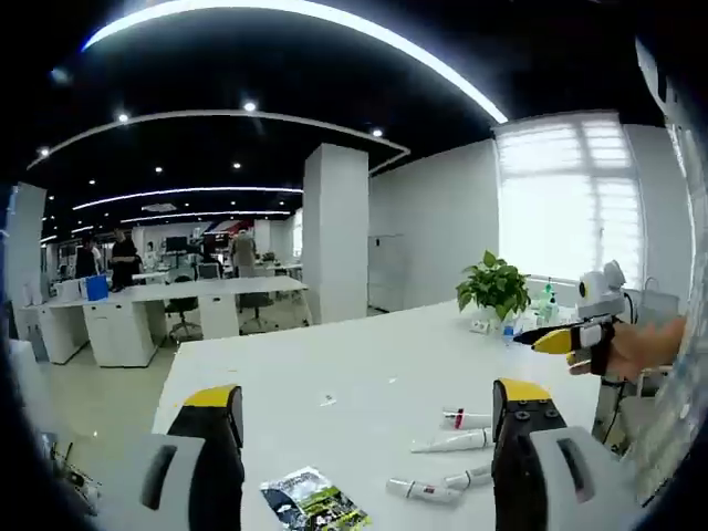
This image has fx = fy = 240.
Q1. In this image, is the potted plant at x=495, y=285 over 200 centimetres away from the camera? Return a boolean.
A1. false

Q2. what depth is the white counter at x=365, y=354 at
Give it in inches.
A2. Close to 32.3 inches.

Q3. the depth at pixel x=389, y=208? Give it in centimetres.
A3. That's 358.7 centimetres.

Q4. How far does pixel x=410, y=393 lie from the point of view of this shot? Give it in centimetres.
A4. The camera is 57.2 centimetres from pixel x=410, y=393.

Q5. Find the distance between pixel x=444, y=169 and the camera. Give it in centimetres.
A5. The camera is 267.9 centimetres from pixel x=444, y=169.

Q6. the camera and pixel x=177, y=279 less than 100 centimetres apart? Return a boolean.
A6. false

